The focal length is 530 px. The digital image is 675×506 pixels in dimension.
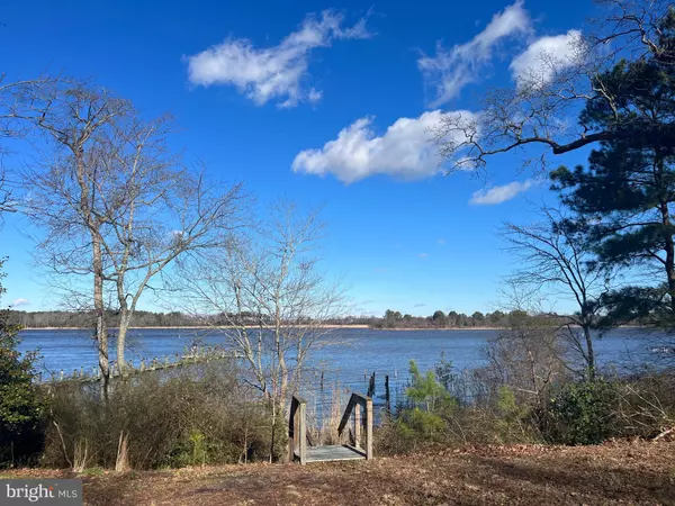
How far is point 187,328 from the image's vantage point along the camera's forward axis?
12875 millimetres

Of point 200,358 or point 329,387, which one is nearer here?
point 200,358

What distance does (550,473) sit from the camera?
19.9 feet

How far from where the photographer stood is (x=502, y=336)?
760 inches

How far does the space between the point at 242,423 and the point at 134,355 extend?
15.7 feet

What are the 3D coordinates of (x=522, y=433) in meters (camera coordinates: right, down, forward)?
(3.71, 3.62, 10.54)

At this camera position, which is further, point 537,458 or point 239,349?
point 239,349

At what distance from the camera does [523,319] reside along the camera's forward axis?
59.8ft

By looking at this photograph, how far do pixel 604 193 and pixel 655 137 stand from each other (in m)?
1.85

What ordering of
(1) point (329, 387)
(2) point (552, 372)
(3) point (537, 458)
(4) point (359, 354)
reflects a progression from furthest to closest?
(4) point (359, 354)
(1) point (329, 387)
(2) point (552, 372)
(3) point (537, 458)

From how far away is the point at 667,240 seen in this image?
11438mm

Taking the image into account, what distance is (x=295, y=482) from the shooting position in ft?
19.9

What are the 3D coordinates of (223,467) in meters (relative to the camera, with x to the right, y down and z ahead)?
(-1.71, 3.22, 7.88)

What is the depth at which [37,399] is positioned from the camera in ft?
30.5

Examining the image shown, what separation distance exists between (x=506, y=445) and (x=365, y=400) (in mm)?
2599

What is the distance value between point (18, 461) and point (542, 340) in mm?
15237

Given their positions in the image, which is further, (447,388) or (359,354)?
(359,354)

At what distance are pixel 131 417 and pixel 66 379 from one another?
7.98 feet

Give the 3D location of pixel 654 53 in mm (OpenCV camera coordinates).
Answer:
(6367, -4015, 10562)

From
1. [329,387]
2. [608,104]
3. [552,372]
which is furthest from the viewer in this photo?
[329,387]

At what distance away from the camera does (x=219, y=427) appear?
10125 millimetres

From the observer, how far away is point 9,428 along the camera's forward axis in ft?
30.5

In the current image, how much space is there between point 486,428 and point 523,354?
7.91m
